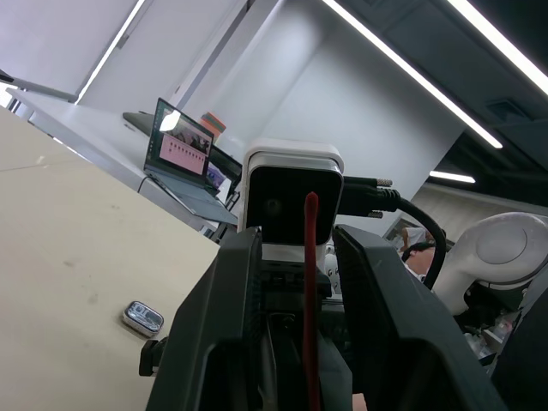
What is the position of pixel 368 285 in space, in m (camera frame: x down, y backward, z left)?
(0.016, -0.069, -0.019)

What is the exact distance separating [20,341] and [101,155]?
794 millimetres

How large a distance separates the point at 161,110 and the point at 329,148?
3.277ft

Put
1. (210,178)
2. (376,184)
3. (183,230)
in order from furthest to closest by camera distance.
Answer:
(210,178) > (183,230) > (376,184)

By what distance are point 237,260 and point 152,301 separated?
0.350 meters

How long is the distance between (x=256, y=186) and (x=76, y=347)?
0.220 meters

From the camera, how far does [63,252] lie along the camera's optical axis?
35.8 cm

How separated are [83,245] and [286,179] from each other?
0.342 meters

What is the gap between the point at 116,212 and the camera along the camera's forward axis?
0.536 metres

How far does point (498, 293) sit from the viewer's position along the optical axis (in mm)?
293

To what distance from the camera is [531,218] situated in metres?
0.277

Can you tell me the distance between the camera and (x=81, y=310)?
30.1 centimetres

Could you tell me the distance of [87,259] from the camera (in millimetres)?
374

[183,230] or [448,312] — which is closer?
[448,312]

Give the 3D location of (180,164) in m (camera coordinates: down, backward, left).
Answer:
(-0.138, -1.145, 0.317)

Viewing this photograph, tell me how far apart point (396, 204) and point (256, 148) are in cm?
7.3

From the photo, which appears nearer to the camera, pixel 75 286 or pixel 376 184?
pixel 376 184

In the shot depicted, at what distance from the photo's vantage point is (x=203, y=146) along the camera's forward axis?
1.269 m

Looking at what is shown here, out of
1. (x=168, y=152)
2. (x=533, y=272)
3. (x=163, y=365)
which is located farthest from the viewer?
(x=168, y=152)

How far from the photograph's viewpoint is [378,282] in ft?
0.216

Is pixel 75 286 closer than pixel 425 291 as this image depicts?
No

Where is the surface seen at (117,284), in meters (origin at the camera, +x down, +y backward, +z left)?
(0.087, -0.370, 0.173)

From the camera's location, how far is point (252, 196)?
151mm
